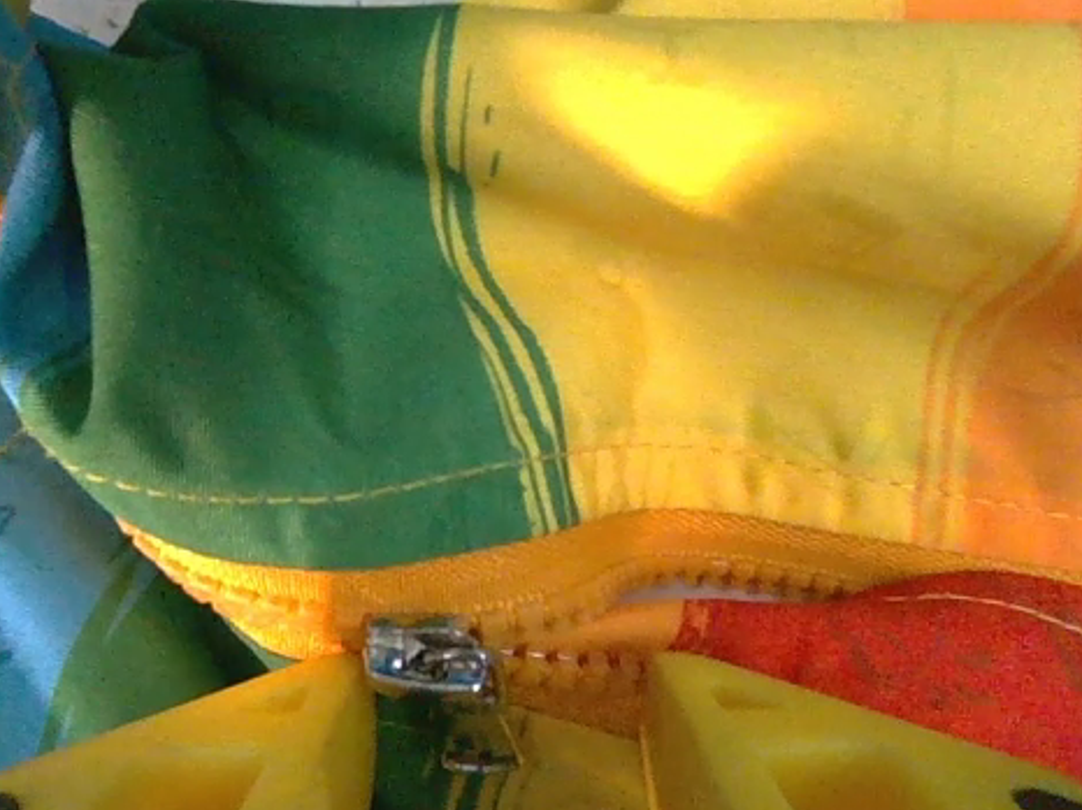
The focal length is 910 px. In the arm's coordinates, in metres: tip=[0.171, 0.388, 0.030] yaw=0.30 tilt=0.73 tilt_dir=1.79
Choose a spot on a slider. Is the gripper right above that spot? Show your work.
Slider: pixel (426, 662)
Going straight down, the gripper lands at: (506, 699)
Error right in the image ≈ -0.008 m
Error up in the image ≈ 0.005 m
Image right, in the arm's axes = (cos(yaw), sin(yaw)) = (cos(0.30), sin(0.30)) = (0.955, 0.296)
Image up, in the arm's axes = (-sin(yaw), cos(yaw)) = (-0.296, 0.955)
Move = error right × image right + error up × image up = -0.008 × (0.955, 0.296) + 0.005 × (-0.296, 0.955) = (-0.009, 0.002) m
New position = tip + move = (0.171, 0.388) + (-0.009, 0.002) = (0.162, 0.390) m
Length of the move = √((-0.009)² + 0.002²) = 0.009 m
Lined up (within 0.02 m)? 0.009 < 0.02, so yes
